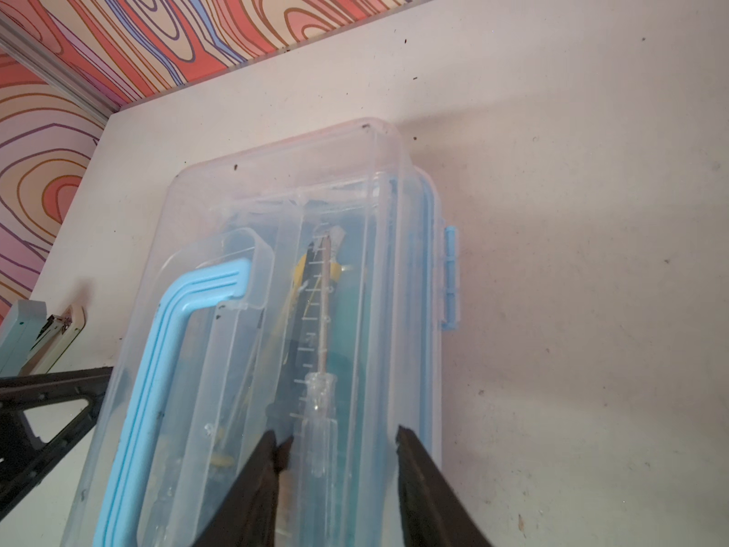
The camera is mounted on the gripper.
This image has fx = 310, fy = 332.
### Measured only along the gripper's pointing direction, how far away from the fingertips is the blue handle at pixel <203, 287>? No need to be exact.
7 centimetres

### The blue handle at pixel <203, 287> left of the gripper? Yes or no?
yes

